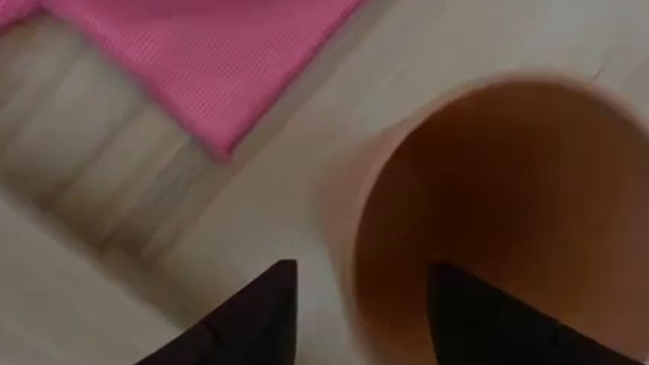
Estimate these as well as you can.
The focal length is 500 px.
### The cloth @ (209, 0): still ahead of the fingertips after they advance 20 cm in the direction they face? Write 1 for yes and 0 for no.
0

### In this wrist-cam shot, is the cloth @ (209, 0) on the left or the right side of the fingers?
Left

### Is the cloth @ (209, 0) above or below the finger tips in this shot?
Above

